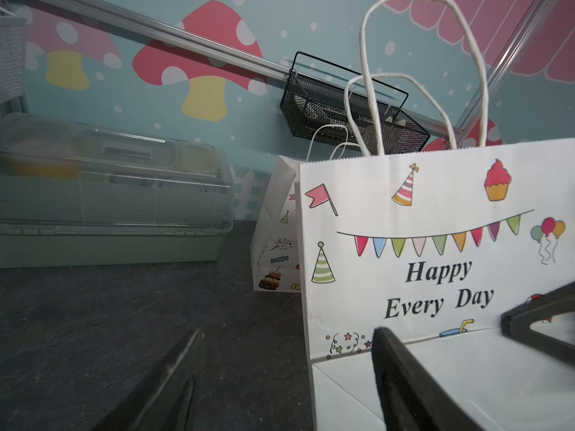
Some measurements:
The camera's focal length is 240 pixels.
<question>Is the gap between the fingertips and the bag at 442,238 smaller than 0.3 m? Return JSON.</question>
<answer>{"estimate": true}</answer>
